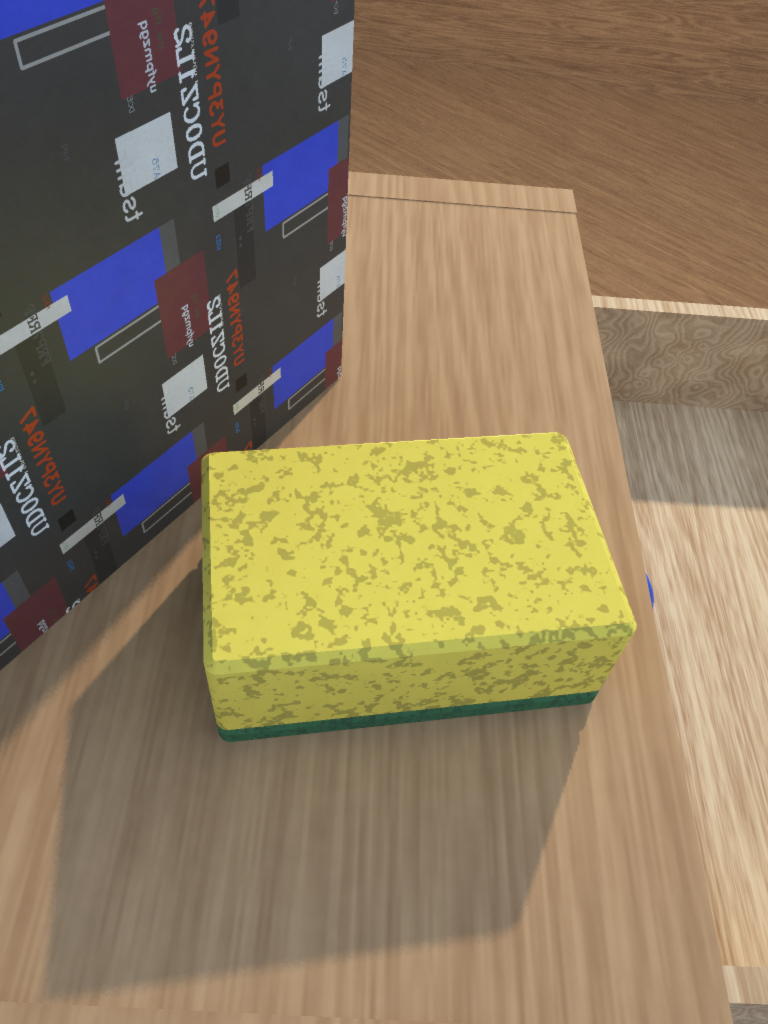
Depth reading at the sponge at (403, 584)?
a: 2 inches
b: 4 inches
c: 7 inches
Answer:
c
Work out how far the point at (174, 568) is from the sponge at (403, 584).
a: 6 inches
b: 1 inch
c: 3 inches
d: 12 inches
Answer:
c
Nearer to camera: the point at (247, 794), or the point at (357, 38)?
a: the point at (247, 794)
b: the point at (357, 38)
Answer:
a
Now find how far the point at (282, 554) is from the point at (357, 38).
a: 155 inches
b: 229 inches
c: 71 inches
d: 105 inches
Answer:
a
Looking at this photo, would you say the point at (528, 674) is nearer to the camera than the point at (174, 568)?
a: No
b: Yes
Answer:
b
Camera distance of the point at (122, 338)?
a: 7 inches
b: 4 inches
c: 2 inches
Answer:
a
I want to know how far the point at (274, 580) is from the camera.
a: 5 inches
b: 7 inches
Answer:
b
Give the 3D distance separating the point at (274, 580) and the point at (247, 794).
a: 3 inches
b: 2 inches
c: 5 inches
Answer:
b
